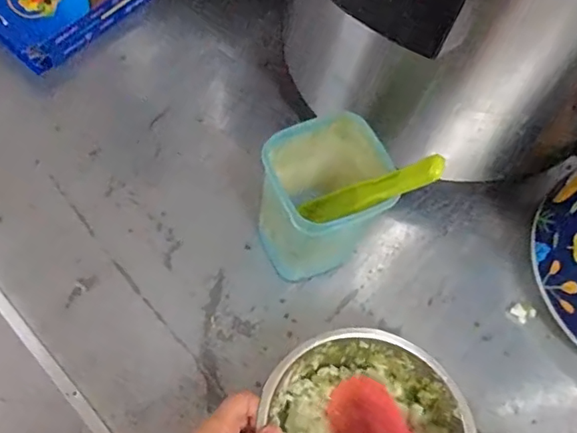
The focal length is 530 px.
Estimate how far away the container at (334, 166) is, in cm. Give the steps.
Edges: (328, 116), (328, 272)
Physical size ≈ 14.8 cm
Size in the image = 272 - 116 = 156 px
Depth = focal length × physical size / size in the image = 530 × 14.8 / 156 = 50.3 cm
